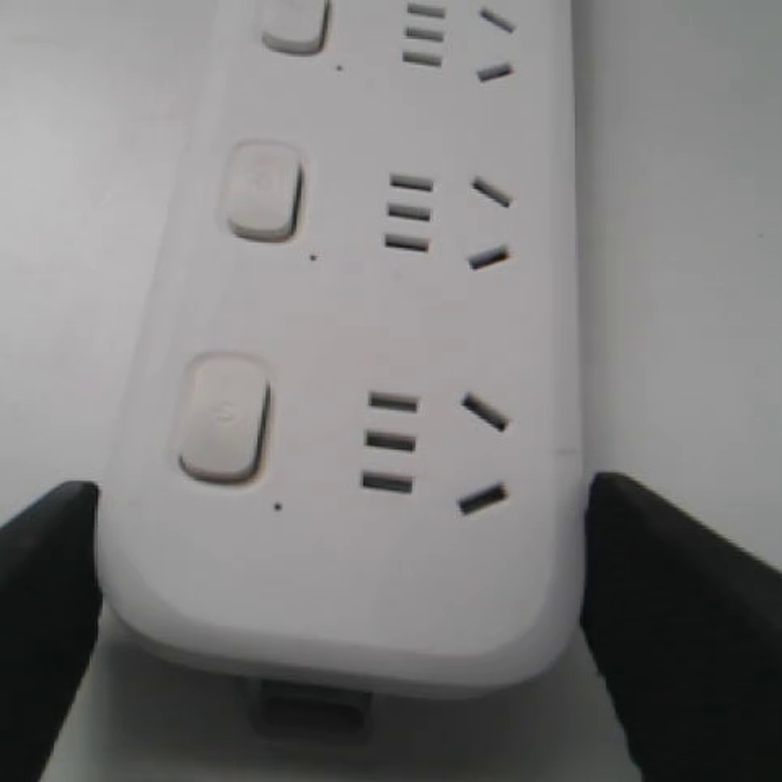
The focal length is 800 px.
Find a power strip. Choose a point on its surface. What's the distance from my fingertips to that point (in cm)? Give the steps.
Where the fingertips would meet: at (345, 568), depth ≈ 12.0 cm
Power strip: at (342, 500), depth ≈ 11.2 cm
Ahead = object depth − fingertip depth = 11.2 − 12.0 = -0.8 cm
Right of the fingertips ≈ 0.0 cm
Down from the fingertips ≈ -1.1 cm
Straight-line distance = √(ahead² + right² + down²) = √((-0.8)² + 0.0² + (-1.1)²) = 1.4 cm
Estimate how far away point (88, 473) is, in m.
0.143
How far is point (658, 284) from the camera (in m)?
0.171
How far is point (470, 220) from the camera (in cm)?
13.8
